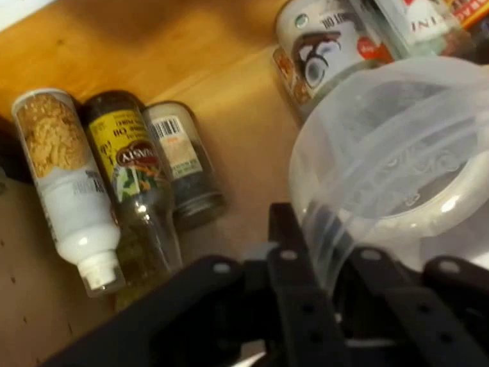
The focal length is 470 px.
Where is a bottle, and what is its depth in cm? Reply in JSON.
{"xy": [74, 199], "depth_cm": 40.2}
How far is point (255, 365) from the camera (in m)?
0.091
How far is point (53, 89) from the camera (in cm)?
43.9
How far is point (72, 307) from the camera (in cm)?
42.2
